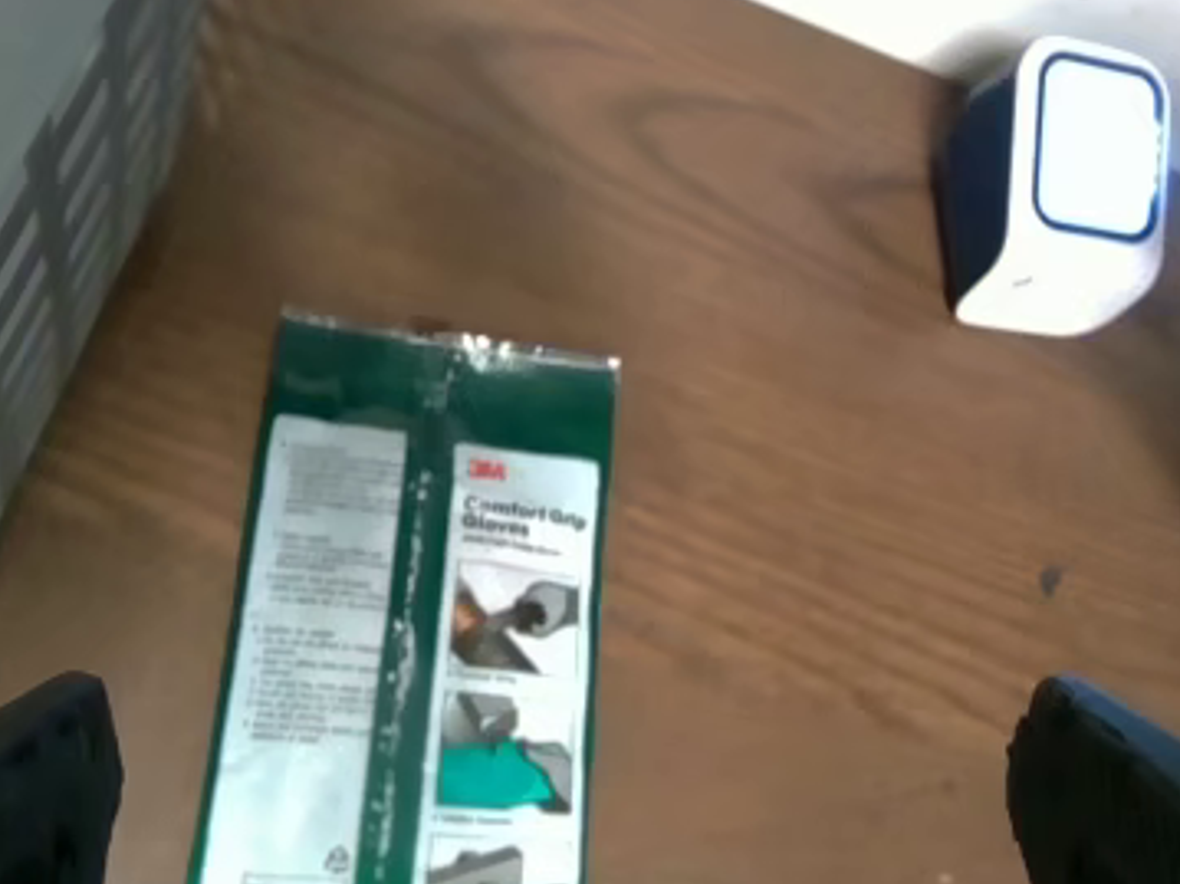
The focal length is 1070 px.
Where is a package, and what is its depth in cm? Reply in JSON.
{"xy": [392, 816], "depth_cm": 37.8}
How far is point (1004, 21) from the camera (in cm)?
55.0
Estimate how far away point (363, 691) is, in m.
0.391
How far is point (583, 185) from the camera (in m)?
0.499
